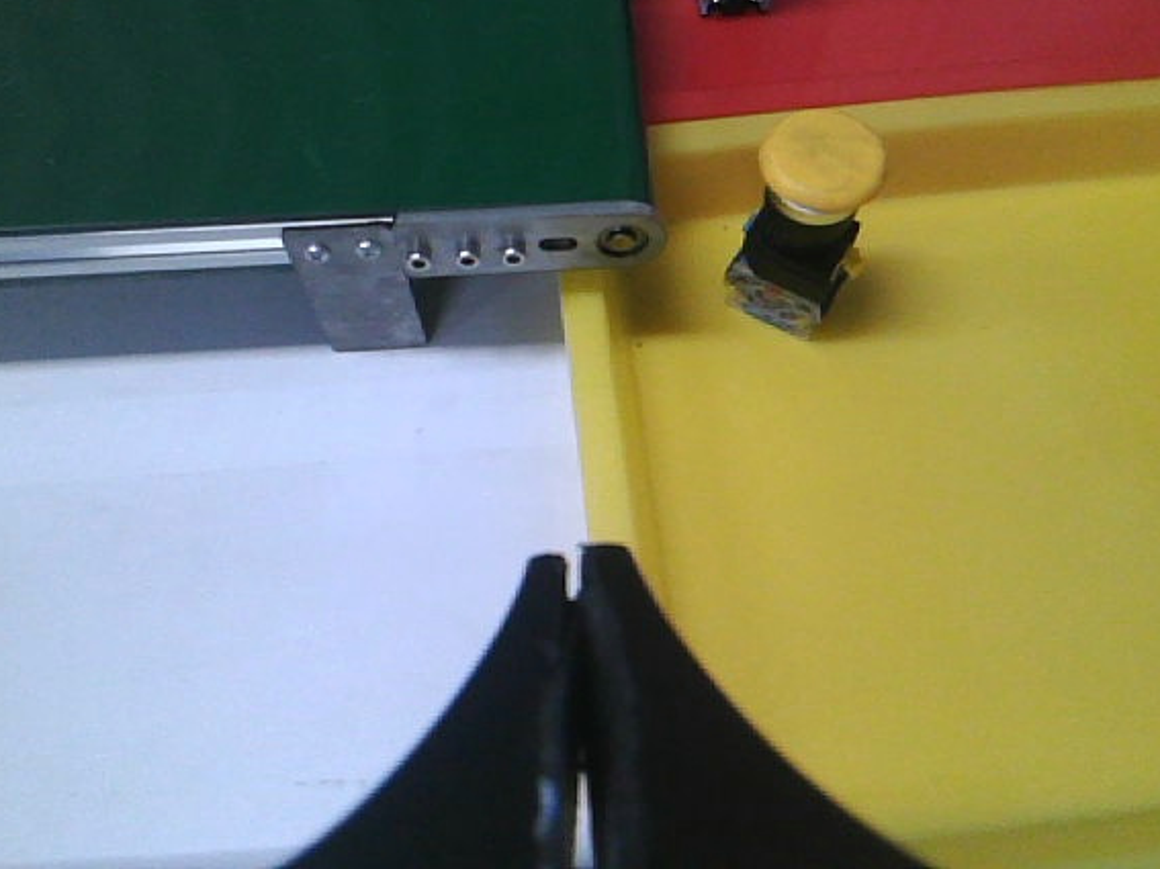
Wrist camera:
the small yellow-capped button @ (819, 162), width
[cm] 3.6 cm
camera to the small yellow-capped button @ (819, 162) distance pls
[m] The camera is 0.295 m from the small yellow-capped button @ (819, 162).
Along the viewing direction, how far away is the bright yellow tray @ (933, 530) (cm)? Depth: 31.7 cm.
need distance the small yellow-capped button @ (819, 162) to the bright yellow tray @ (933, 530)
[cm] My estimate is 12.0 cm.
